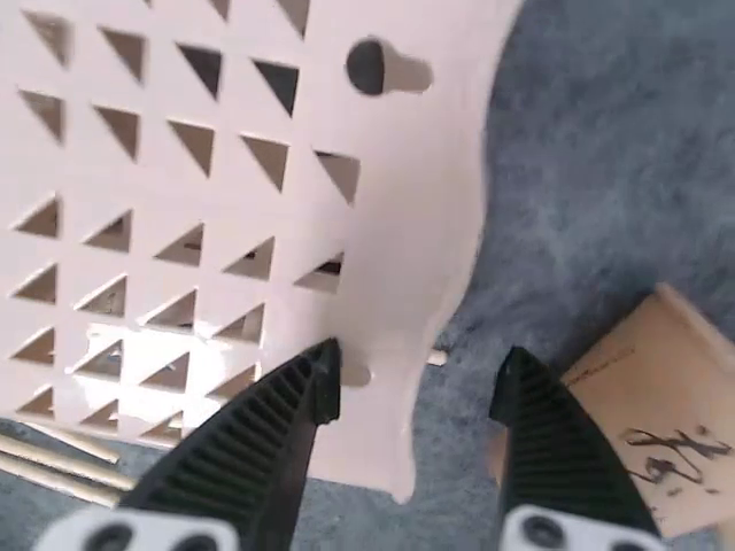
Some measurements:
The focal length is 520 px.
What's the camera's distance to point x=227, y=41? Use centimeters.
about 12.8 cm
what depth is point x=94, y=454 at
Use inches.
about 8.9 in
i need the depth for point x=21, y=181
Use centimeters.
about 14.0 cm
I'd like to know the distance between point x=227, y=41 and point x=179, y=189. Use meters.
about 0.040 m
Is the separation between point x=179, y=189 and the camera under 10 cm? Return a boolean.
false
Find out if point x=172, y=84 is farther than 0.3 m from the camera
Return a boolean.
false
